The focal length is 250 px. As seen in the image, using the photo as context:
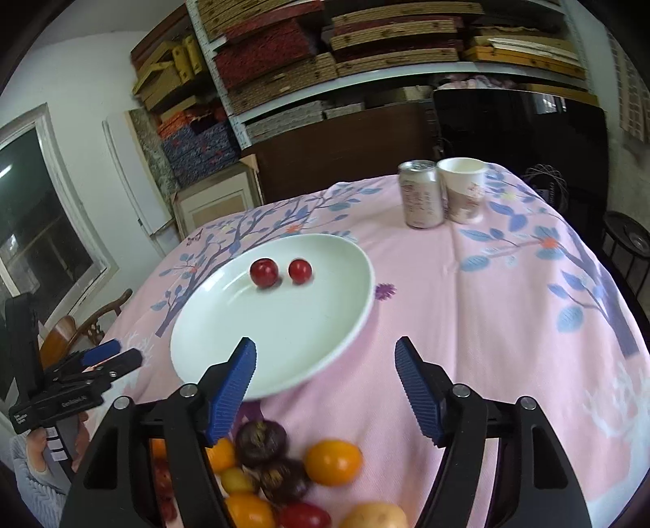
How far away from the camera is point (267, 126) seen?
1.06 m

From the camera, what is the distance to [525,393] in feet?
0.42

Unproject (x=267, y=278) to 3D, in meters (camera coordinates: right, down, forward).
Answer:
(-0.077, 0.001, 0.324)

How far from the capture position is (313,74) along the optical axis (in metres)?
0.82

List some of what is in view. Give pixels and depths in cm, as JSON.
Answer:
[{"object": "tablecloth", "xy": [488, 305], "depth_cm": 20.5}, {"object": "cup", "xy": [463, 189], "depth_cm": 28.4}, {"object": "can", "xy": [421, 195], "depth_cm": 31.2}, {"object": "plate", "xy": [284, 325], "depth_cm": 27.3}]

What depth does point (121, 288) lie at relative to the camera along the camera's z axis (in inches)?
40.82

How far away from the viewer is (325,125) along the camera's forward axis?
3.151 ft

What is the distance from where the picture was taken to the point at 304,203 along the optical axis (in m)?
0.53

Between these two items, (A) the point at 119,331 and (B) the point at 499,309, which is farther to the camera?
(A) the point at 119,331

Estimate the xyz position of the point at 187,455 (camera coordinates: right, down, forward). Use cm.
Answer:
(-3.6, 4.6, 4.5)

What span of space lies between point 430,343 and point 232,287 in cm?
27.8

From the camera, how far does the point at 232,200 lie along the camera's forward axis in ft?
3.96

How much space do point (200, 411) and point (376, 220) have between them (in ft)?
1.25

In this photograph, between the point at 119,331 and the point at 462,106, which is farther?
the point at 462,106

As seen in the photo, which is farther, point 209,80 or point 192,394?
point 209,80

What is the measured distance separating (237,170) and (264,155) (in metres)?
0.16

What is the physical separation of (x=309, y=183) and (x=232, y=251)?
30.16 inches

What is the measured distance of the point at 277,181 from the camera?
3.765 feet
